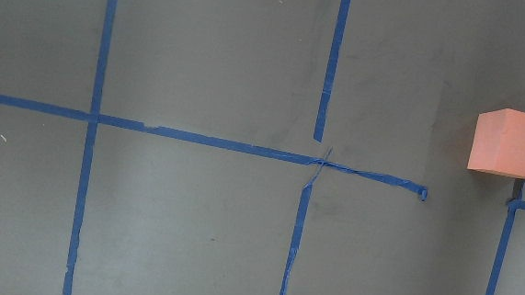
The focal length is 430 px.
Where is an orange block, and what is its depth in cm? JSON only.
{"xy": [513, 145], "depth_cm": 42.5}
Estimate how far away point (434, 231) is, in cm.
49.3
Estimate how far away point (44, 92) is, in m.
0.461
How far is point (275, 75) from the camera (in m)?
0.467
